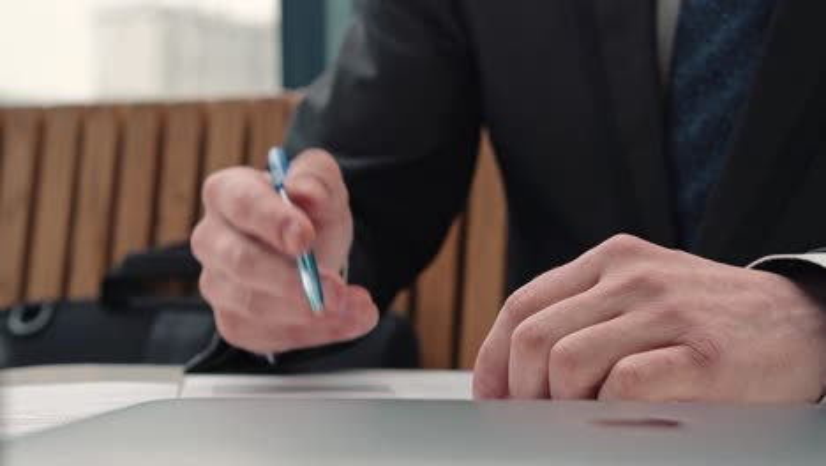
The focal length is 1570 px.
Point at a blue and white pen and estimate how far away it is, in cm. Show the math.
Pixel: (304, 258)
Opposite edges: (276, 147), (315, 313)
Apparent span = √((315 − 276)² + (313 − 147)²) = 171 px
Physical span ≈ 11.5 cm
Depth = focal length × physical span ÷ apparent span = 1570 × 11.5 ÷ 171 = 105.6 cm
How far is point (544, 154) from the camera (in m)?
1.32
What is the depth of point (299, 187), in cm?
110.5
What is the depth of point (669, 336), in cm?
83.7
